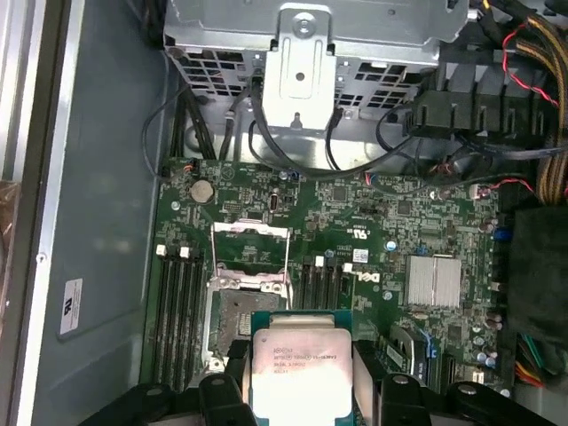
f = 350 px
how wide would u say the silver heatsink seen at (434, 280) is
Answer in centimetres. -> About 4.6 centimetres
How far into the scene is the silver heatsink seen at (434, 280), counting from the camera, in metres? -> About 0.301 metres
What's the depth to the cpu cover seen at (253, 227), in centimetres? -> About 31.2 centimetres
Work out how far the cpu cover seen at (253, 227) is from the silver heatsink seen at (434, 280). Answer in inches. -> About 6.4 inches
